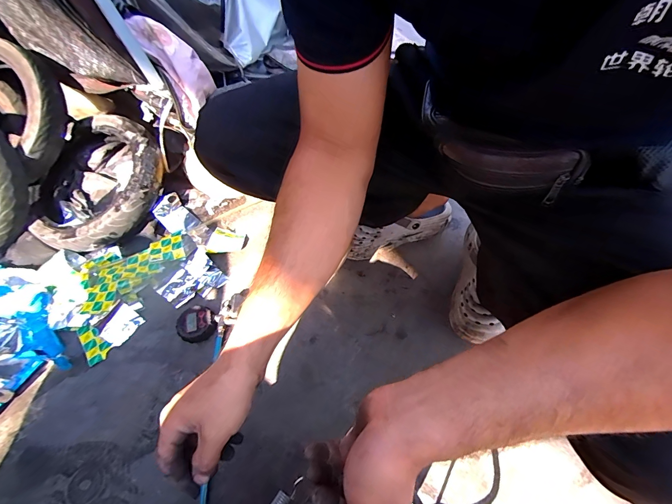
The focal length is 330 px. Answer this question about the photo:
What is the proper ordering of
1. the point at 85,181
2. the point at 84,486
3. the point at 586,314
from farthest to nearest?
the point at 85,181 → the point at 84,486 → the point at 586,314

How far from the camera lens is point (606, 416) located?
21.2cm

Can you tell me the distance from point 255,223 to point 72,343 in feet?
1.460

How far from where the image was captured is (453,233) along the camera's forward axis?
2.580 ft

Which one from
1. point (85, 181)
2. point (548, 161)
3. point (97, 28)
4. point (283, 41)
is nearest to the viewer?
point (548, 161)

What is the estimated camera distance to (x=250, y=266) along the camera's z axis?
0.747 meters

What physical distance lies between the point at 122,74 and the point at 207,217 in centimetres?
36.4

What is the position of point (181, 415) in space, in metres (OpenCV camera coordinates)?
(-0.149, 0.157, 0.315)

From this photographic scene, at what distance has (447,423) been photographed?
0.775 feet

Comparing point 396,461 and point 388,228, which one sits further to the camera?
point 388,228

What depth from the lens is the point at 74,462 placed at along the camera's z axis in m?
0.540

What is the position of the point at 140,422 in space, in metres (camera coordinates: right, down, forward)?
(-0.338, 0.295, 0.565)

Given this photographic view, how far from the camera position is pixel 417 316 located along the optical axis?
669 millimetres

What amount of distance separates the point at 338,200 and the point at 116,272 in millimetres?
618

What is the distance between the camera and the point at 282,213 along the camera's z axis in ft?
1.206

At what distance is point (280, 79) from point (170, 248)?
46.7cm

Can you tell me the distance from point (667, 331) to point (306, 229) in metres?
0.292

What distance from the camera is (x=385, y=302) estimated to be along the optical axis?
2.239 feet

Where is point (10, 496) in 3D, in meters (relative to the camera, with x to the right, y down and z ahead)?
(-0.510, 0.383, 0.512)

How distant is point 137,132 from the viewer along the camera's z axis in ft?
2.607

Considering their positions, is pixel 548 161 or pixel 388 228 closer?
pixel 548 161

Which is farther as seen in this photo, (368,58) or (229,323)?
(229,323)

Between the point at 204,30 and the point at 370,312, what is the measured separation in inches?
36.84
